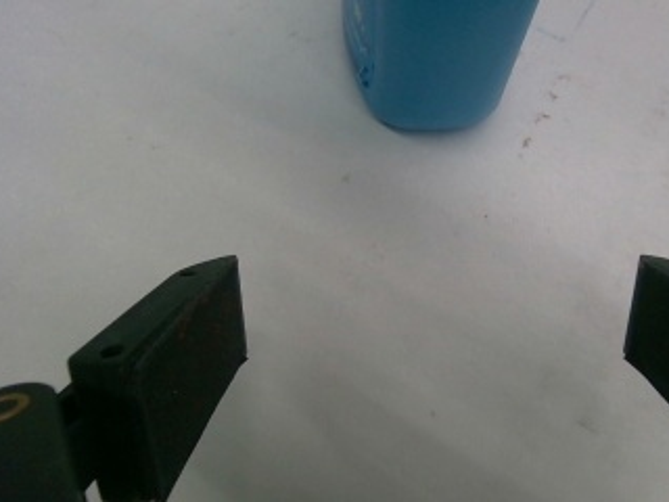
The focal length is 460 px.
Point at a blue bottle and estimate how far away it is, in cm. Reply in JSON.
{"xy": [433, 47], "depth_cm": 10.8}
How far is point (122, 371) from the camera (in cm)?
5.7
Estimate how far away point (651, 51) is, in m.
0.157
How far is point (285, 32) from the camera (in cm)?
15.3
